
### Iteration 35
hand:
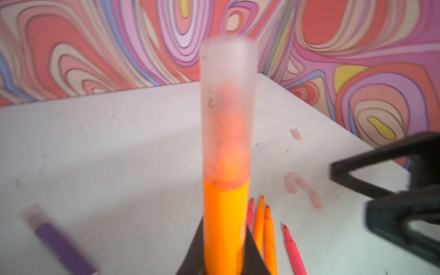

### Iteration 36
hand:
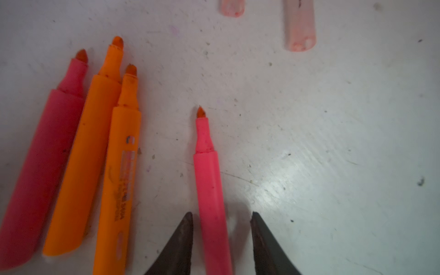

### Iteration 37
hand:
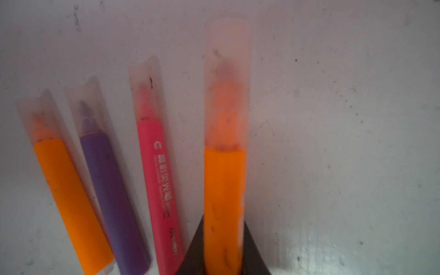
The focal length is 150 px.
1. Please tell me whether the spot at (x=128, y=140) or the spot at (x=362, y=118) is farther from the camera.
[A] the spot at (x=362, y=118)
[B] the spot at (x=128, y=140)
B
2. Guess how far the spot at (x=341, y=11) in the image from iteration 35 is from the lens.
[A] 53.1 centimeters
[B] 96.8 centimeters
A
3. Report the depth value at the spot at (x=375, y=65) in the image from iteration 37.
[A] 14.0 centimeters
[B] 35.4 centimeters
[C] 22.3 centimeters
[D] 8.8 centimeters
D
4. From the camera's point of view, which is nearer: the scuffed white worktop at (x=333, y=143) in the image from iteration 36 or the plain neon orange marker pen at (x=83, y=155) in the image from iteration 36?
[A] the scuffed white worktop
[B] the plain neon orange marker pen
B
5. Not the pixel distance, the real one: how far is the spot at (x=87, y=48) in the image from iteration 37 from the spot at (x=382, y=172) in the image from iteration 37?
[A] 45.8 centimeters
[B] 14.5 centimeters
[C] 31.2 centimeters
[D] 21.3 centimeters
D
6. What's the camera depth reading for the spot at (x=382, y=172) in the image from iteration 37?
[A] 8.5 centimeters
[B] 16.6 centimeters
A
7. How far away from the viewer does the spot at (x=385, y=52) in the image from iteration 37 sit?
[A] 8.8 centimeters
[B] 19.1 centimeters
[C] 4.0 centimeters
A
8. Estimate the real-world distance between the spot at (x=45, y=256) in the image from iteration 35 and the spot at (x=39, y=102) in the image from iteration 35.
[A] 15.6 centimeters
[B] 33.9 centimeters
B
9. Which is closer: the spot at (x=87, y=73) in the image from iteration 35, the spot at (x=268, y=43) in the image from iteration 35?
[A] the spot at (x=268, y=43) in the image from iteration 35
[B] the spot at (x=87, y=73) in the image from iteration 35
B
